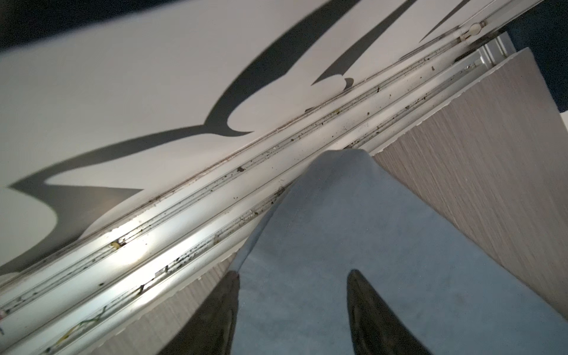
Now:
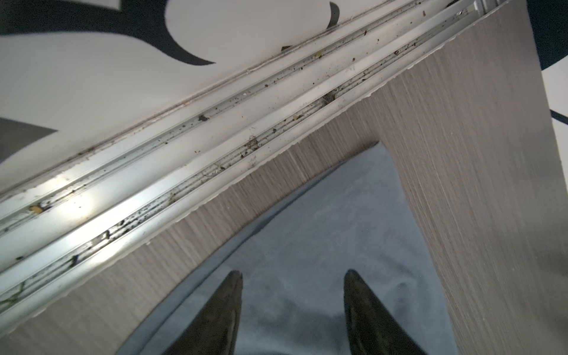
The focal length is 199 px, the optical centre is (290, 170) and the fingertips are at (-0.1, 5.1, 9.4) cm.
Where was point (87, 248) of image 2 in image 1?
[151, 279]
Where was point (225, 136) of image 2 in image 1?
[259, 185]
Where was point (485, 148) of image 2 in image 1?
[505, 192]
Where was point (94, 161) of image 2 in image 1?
[159, 207]
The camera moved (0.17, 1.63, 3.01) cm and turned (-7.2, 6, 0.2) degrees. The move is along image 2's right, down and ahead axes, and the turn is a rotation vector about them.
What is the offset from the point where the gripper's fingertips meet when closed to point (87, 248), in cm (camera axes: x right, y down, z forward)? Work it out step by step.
Match in image 1: (151, 279)
Lens distortion: small
Without the rotation = (151, 279) rotated by (7.2, -6, -0.2) degrees = (128, 256)
Shift in x = 128 - 87 = 41 px
Pixels from centre = 128 - 290 = -162 px
Depth = (focal length · move right - pixels from centre · move ahead) / shift = (199 · 0.17 - (-162) · 3.01) / 41 = (33.83 - (-487.62)) / 41 = 521.45 / 41 = 12.7 cm
Right of the camera ≈ -13.0 cm
Down from the camera ≈ 4.7 cm
From the fingertips = (right, down, depth) - fingertips = (-13.0, 4.7, 12.7) - (-0.1, 5.1, 9.4) = (-12.9, -0.4, 3.3) cm
If I closed now, would that point be between the fingertips? no
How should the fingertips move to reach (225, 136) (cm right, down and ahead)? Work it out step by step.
Match in image 1: (259, 185)
Lens distortion: small, but non-square pixels can throw off triangulation
Depth by eye ≈ 17.9 cm
Right of the camera ≈ -5.8 cm
Down from the camera ≈ -2.8 cm
From the fingertips = (right, down, depth) - fingertips = (-5.8, -2.8, 17.9) - (-0.1, 5.1, 9.4) = (-5.7, -7.9, 8.5) cm
If I closed now, would that point be between the fingertips? no
